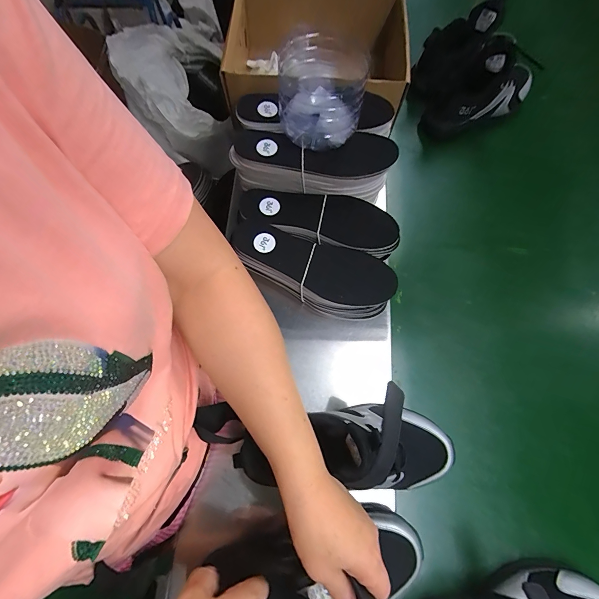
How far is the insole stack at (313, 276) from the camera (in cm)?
43.5
